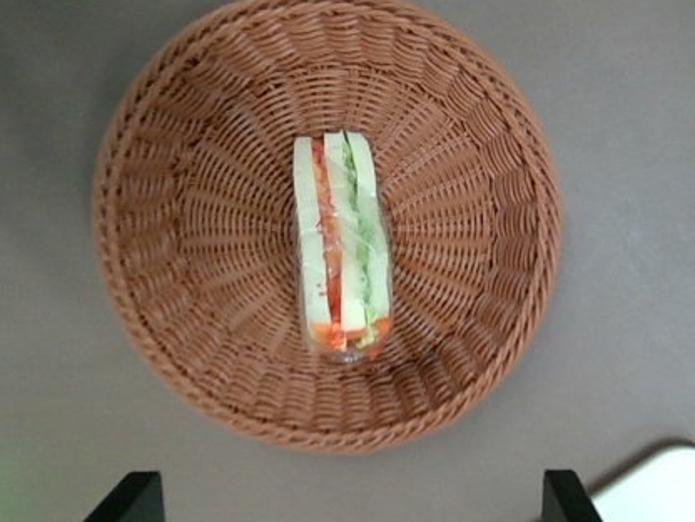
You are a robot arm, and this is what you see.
- Suppose a drawer is sized exactly for the sandwich. Could the reddish-brown wicker basket at pixel <196, 236> go in it?
= no
- Would a sleeve tailored to the reddish-brown wicker basket at pixel <196, 236> be too loose on the sandwich?
= yes
